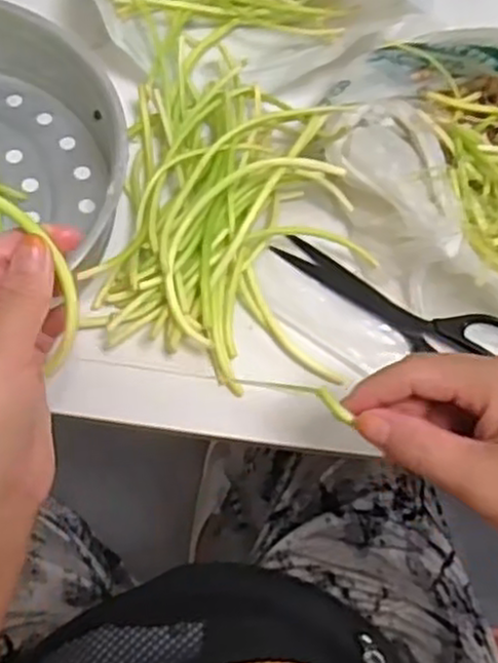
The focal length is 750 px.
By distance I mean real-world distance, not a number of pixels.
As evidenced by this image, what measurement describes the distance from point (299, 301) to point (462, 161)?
0.14 m

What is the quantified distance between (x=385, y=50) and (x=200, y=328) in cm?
24.9

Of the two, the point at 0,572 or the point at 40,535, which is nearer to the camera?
the point at 0,572

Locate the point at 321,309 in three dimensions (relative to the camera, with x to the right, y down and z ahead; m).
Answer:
(0.046, -0.014, 0.485)

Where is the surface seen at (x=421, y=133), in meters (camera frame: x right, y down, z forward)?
(0.113, -0.131, 0.503)

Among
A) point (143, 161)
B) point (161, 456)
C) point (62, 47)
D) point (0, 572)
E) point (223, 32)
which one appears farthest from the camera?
point (161, 456)

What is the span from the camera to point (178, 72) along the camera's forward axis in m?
0.53

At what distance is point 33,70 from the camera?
1.688 ft

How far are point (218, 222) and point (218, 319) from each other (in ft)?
0.20

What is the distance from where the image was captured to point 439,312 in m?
0.48

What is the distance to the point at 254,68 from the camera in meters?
0.55

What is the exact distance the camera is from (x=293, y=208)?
1.698 ft

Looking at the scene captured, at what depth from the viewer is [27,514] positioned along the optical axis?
0.30 metres

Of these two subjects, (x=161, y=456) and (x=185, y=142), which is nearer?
(x=185, y=142)

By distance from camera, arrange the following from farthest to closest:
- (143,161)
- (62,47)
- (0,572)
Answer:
(143,161) → (62,47) → (0,572)

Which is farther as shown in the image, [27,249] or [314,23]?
[314,23]

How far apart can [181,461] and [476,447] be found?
0.87 meters

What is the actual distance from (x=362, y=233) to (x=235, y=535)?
1.589 feet

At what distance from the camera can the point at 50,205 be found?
48.9 cm

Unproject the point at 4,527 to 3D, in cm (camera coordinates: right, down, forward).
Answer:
(-9.4, 7.5, 28.9)

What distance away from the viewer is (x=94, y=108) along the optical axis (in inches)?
18.85

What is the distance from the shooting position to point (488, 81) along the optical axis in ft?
1.82

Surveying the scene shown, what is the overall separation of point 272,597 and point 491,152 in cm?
31.4
